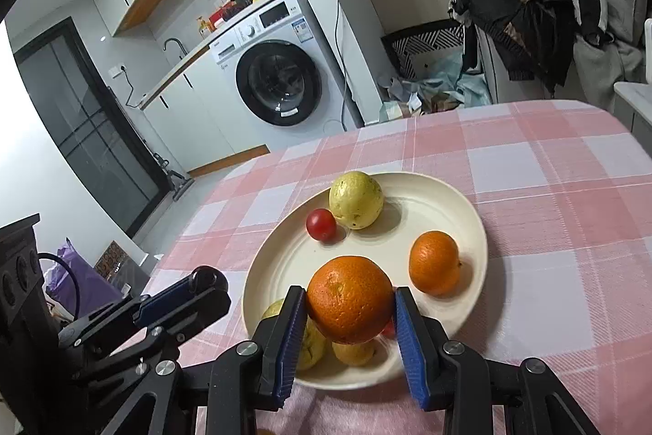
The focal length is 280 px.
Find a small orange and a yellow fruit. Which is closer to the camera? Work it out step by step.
Small orange: pixel (433, 262), depth ≈ 15.7 cm
Yellow fruit: pixel (356, 199), depth ≈ 22.4 cm
Compare the depths: 15.7 < 22.4
Answer: small orange
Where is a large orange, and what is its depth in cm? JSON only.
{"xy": [350, 300], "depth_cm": 10.6}
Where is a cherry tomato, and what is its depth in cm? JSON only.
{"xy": [321, 224], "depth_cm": 24.8}
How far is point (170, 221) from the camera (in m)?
1.766
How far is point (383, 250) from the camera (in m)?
0.225
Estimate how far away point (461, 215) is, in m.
0.196
